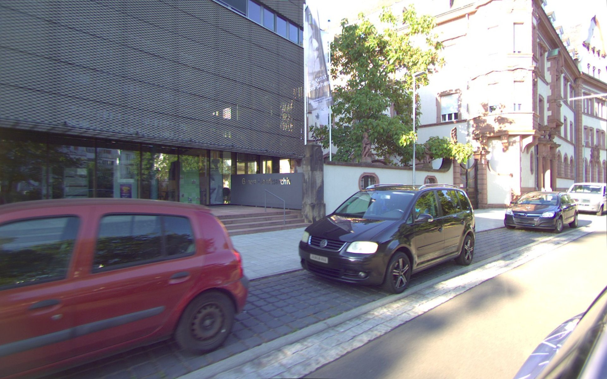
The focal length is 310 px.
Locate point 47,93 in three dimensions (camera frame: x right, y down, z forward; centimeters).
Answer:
(-795, -279, 992)

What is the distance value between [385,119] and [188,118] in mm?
9348

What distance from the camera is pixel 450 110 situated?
1022 inches

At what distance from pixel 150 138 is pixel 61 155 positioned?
11939mm

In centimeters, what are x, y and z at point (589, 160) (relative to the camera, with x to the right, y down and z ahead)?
(3732, -319, 4041)

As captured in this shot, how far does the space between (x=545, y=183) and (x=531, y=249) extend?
22744 mm

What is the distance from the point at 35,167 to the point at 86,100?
9.14m

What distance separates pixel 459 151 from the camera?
1741cm

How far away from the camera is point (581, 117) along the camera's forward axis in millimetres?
38890

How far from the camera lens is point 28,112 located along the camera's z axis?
955 centimetres

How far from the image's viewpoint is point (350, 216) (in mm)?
5307

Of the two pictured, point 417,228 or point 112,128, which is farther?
point 112,128

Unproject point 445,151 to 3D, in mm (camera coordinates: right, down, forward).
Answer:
(8409, -1894, 18099)

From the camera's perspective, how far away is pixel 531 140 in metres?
22.7

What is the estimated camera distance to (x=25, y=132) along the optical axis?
1016cm

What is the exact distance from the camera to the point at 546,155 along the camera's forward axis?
2760 cm

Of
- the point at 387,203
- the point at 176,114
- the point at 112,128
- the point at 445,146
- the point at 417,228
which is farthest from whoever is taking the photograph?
the point at 445,146

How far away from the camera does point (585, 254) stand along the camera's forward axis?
284 inches

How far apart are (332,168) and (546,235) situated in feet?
25.1

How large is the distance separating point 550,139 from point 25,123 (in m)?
32.9

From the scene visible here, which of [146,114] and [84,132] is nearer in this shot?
[84,132]

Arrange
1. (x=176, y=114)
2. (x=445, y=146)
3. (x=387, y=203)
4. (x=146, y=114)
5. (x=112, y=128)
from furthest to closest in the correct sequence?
(x=445, y=146) → (x=176, y=114) → (x=146, y=114) → (x=112, y=128) → (x=387, y=203)

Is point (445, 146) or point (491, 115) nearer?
point (445, 146)
